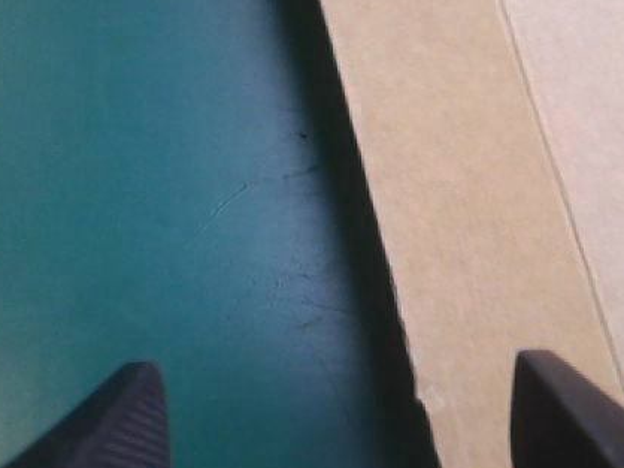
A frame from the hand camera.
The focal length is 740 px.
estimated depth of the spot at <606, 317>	25.3 cm.
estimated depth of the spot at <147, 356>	24.3 cm.
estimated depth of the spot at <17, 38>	26.3 cm.
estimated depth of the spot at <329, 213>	25.6 cm.
